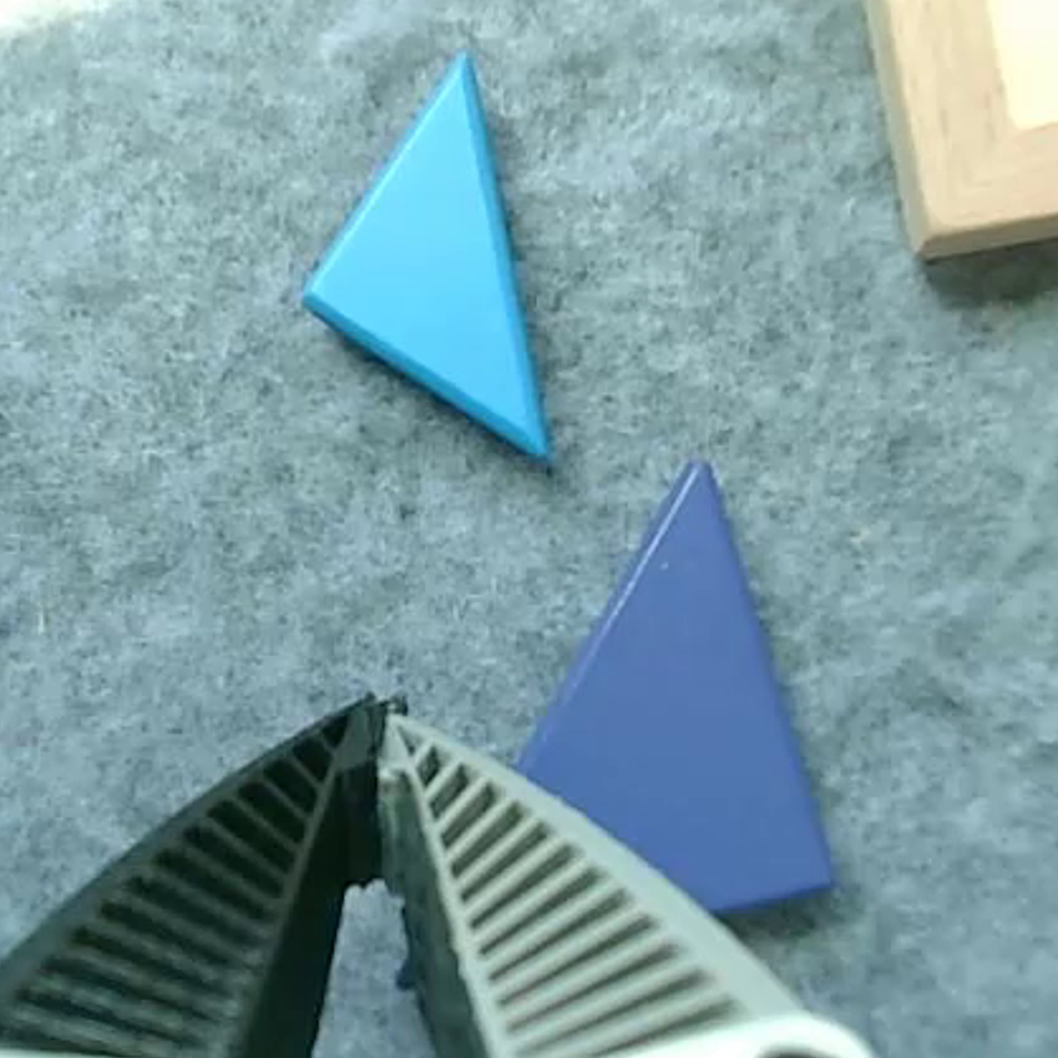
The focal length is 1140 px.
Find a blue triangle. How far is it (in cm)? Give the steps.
Pixel: (413, 277)
Edge pixels: (303, 296), (510, 256)
Apparent span = sqrt((510 - 303)**2 + (296 - 256)**2) = 211 px
True span ~ 2.4 cm
Depth = focal length * true span / apparent span = 1140 * 2.4 / 211 = 13.0 cm
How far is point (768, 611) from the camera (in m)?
0.13
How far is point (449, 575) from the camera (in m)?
0.14
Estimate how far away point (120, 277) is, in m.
0.15
